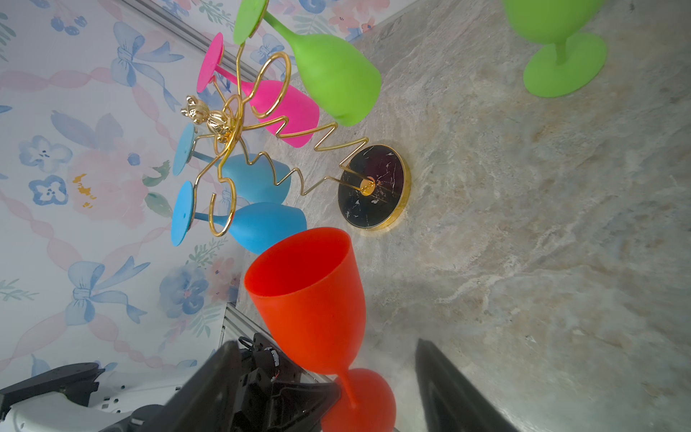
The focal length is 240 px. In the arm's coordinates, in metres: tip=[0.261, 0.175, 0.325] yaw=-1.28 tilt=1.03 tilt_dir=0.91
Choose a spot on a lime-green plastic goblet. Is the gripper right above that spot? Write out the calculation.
Lime-green plastic goblet: pixel (567, 63)
Spot straight below the gripper: (493, 312)
Offset right in the image ~ 0.131 m
Offset up in the image ~ 0.274 m
Image right, in the arm's axes = (cos(yaw), sin(yaw)) = (cos(-1.28), sin(-1.28)) = (0.287, -0.958)
Image up, in the arm's axes = (-sin(yaw), cos(yaw)) = (0.958, 0.287)
Move = offset right * image right + offset up * image up = 0.131 * (0.287, -0.958) + 0.274 * (0.958, 0.287) = (0.300, -0.047) m
Target = tip + move = (0.261, 0.175) + (0.300, -0.047) = (0.561, 0.128) m
Distance to move = sqrt(0.300**2 + (-0.047)**2) = 0.304 m
Lined up (within 0.02 m)? 0.304 >= 0.02, so no
